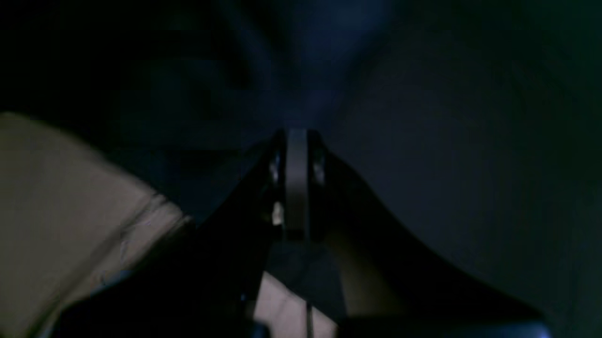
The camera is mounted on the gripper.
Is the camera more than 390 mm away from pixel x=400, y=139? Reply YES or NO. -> NO
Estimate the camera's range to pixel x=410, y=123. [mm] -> I'd say 191 mm.
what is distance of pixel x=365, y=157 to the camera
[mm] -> 194 mm, roughly.
